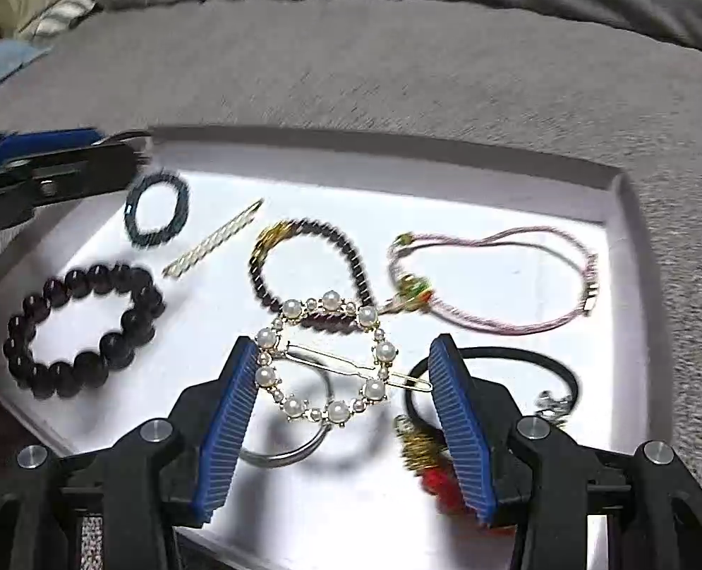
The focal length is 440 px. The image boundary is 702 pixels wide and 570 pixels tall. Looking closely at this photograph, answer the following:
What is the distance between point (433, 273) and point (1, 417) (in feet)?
0.706

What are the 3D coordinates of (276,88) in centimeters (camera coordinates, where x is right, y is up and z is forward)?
(-6.5, 17.2, 35.0)

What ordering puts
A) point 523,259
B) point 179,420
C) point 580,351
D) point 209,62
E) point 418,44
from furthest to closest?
point 209,62, point 418,44, point 523,259, point 580,351, point 179,420

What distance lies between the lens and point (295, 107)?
318mm

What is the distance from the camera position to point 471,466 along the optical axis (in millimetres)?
78

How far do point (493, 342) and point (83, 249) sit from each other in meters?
0.232

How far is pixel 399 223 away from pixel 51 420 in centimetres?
19.0

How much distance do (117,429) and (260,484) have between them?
6.6cm

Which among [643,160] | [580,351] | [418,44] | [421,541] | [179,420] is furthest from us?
[418,44]

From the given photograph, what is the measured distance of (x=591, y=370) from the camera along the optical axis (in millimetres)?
145

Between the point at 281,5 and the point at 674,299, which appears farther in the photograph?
the point at 281,5

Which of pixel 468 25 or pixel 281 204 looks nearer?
pixel 281 204

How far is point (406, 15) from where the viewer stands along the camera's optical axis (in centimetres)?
47.3

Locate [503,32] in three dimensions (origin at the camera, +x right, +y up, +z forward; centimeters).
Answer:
(17.6, 28.1, 40.9)

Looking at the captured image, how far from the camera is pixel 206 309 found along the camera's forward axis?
19.0 cm

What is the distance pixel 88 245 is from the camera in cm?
23.1

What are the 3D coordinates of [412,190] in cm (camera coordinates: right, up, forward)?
(3.2, 4.8, 22.0)

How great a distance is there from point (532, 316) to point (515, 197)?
0.218 feet

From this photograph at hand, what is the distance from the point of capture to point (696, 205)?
198mm

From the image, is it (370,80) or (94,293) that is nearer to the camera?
(94,293)

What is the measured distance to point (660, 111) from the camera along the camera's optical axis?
27.5cm

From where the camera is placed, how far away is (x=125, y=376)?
0.168 meters

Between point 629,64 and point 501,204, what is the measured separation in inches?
12.43
